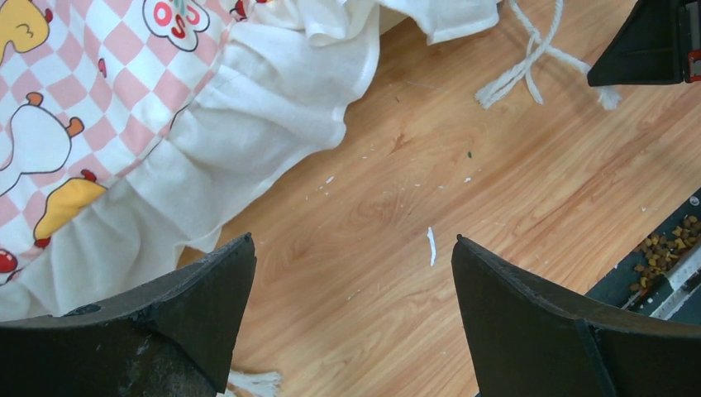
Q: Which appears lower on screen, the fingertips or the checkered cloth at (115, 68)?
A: The fingertips.
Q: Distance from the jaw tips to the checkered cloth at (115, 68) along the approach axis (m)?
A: 0.091m.
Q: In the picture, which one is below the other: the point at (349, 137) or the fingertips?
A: The fingertips.
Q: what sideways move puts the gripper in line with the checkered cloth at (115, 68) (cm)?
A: Left: 12.6cm.
